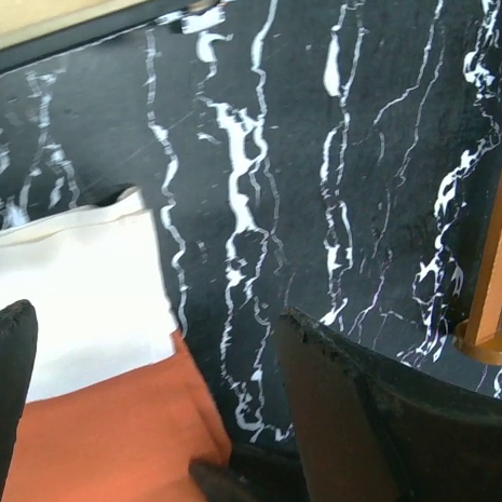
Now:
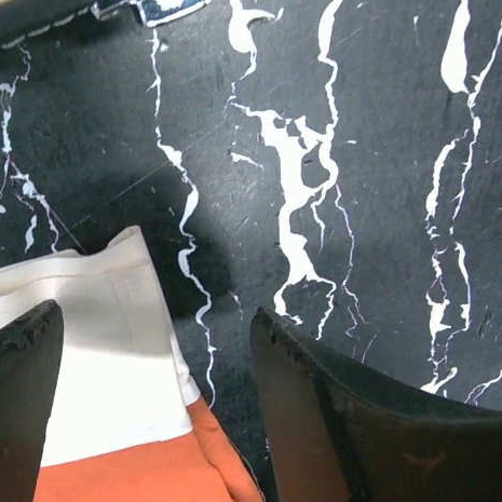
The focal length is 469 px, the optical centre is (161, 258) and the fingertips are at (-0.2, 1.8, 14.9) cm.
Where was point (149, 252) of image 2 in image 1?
[145, 206]
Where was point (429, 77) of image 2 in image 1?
[317, 85]
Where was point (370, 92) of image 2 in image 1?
[284, 93]
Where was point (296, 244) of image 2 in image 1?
[241, 202]
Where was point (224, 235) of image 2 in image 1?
[193, 195]
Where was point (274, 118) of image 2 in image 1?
[226, 108]
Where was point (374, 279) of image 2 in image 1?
[291, 229]
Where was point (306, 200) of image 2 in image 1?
[246, 168]
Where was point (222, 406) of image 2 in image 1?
[192, 337]
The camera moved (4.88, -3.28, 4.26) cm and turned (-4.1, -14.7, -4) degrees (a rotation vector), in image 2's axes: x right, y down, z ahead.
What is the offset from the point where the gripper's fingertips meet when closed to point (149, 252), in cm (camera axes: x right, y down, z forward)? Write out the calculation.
Same point in image 1: (145, 206)
Lens distortion: small
Without the rotation = (145, 206) rotated by (4.1, 14.7, 4) degrees = (273, 173)
Disparity in x = 273 − 149 = 124 px
Pixels from centre = 273 − 161 = 112 px
Depth = (focal length × move right − pixels from centre × move ahead) / disparity = (469 × 4.88 − 112 × 4.26) / 124 = (2288.72 − 477.12) / 124 = 1811.6 / 124 = 14.6 cm
Right of the camera = (x − centre x) × depth / focal length = (149 − 161) × 14.6 / 469 = -0.4 cm
Down from the camera = (y − centre y) × depth / focal length = (252 − 258) × 14.6 / 469 = -0.2 cm
Offset = (right, down, depth) − fingertips = (-0.4, -0.2, 14.6) − (-0.2, 1.8, 14.9) = (-0.2, -2.0, -0.3) cm
Between the fingers? maybe
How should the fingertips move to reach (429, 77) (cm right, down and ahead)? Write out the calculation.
Same point in image 1: (317, 85)
Lens distortion: small
Without the rotation = (317, 85) rotated by (4.1, 14.7, 4) degrees = (491, 36)
Disparity in x = 491 − 429 = 62 px
Pixels from centre = 491 − 161 = 330 px
Depth = (focal length × move right − pixels from centre × move ahead) / disparity = (469 × 4.88 − 330 × 4.26) / 62 = (2288.72 − 1405.8) / 62 = 882.92 / 62 = 14.2 cm
Right of the camera = (x − centre x) × depth / focal length = (429 − 161) × 14.2 / 469 = 8.1 cm
Down from the camera = (y − centre y) × depth / focal length = (77 − 258) × 14.2 / 469 = -5.5 cm
Offset = (right, down, depth) − fingertips = (8.1, -5.5, 14.2) − (-0.2, 1.8, 14.9) = (8.3, -7.3, -0.7) cm
Between the fingers? no
